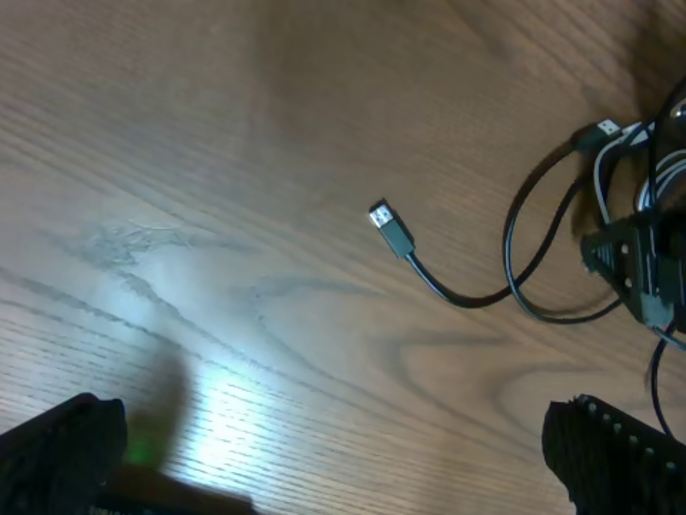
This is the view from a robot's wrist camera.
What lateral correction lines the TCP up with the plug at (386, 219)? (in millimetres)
34 millimetres right.
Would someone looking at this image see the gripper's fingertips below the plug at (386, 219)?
Yes.
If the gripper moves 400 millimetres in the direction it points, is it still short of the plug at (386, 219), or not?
No.
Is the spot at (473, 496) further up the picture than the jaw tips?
No.
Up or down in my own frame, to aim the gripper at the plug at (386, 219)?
Down.
